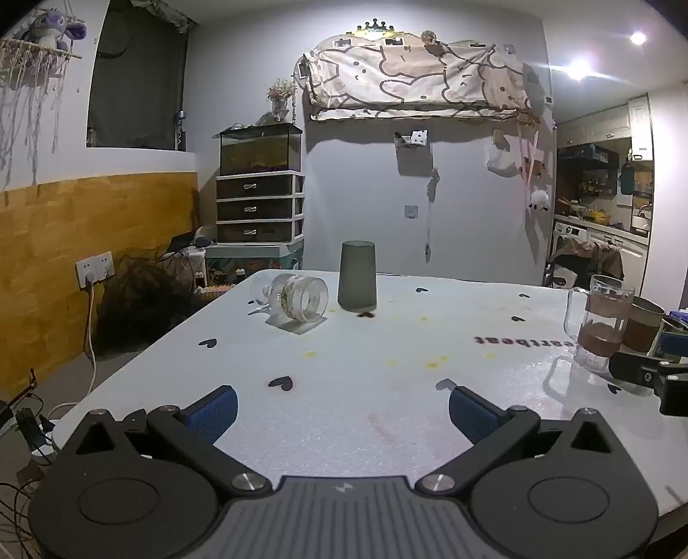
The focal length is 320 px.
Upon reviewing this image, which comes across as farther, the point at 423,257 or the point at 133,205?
the point at 423,257

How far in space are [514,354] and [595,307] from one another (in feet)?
0.47

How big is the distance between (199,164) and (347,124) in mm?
734

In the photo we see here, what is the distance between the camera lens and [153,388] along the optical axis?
13.25 inches

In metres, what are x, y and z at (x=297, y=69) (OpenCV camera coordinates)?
(-0.210, -1.082, 1.112)

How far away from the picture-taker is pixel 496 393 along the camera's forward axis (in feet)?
1.12

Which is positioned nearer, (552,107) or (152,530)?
(152,530)

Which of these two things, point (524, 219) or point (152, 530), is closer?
point (152, 530)

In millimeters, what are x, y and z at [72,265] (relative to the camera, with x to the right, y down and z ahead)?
(-842, -153, 721)

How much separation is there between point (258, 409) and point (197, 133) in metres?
1.51

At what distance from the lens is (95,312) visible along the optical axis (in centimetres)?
80.4

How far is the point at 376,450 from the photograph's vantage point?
10.56 inches

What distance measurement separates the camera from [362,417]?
311 millimetres

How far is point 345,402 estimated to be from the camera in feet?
1.10

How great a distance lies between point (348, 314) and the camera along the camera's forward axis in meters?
0.57

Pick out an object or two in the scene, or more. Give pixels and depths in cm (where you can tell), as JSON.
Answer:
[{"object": "grey cup", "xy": [357, 276], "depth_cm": 58.8}, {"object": "clear glass mug", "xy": [297, 296]}, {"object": "fish tank", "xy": [259, 152], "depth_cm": 113.0}, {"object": "white table", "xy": [344, 378], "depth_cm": 37.9}]

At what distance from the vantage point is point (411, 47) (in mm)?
1003

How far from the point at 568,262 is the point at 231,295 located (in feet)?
4.63
